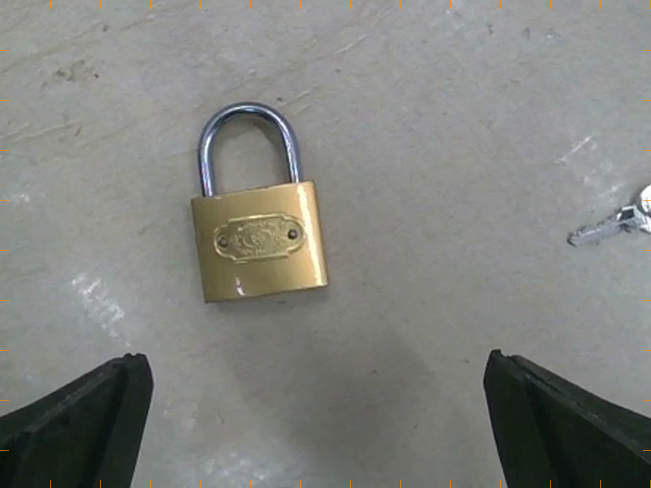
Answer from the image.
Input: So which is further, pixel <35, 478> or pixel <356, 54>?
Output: Pixel <356, 54>.
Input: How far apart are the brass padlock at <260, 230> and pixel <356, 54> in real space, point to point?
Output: About 2.4 inches.
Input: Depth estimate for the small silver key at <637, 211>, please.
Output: About 7.3 inches.
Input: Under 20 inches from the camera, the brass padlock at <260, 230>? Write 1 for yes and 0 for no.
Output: 1
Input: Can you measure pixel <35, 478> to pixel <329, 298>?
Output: About 4.4 inches.
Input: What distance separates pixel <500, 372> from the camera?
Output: About 5.4 inches.
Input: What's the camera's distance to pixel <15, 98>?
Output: About 7.8 inches.
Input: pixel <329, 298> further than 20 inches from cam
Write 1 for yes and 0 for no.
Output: 0
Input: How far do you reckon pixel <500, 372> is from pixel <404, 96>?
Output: About 3.6 inches.
